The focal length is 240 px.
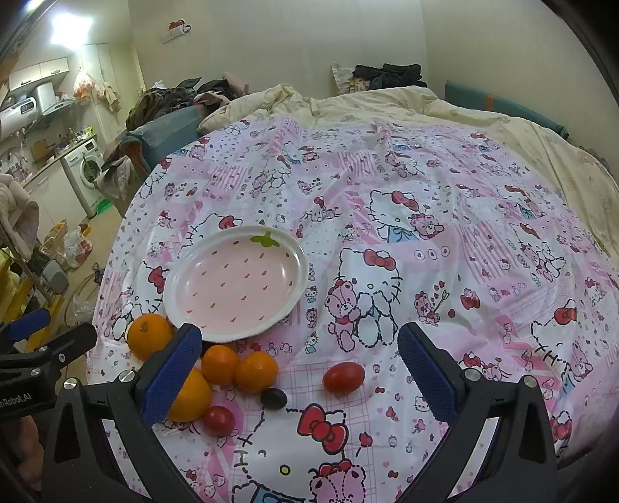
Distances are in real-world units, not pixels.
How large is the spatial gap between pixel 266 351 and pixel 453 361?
20.6 centimetres

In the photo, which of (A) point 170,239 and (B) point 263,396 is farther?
(A) point 170,239

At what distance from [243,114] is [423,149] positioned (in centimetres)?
70.9

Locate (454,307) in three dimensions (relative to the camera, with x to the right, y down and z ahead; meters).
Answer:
(0.187, 0.060, 0.240)

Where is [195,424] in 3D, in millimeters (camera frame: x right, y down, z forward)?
(-104, 166, 179)

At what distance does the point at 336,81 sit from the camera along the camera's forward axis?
4.108ft

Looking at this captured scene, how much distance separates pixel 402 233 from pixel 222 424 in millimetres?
336

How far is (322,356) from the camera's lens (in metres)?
0.225

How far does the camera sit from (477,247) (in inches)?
11.19

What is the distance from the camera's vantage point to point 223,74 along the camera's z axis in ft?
3.723

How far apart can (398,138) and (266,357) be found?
64.3 centimetres

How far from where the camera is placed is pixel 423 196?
386mm

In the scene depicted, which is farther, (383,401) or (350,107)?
(350,107)

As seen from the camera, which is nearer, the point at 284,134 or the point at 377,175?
the point at 377,175

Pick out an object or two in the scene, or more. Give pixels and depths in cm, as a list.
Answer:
- oval red tomato (343, 378): 18.9 cm

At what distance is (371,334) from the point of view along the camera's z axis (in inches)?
9.15

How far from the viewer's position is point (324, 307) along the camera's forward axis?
26.1 cm

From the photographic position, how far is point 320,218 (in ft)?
1.301
